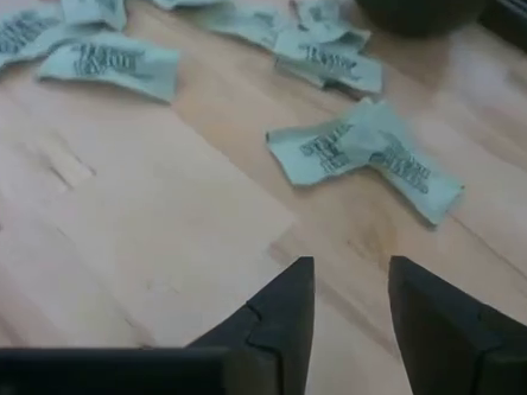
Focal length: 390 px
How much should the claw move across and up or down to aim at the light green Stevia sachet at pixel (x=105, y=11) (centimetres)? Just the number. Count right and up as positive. [-12.0, 8.0]
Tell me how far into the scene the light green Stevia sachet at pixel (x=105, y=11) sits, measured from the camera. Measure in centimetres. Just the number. 19.7
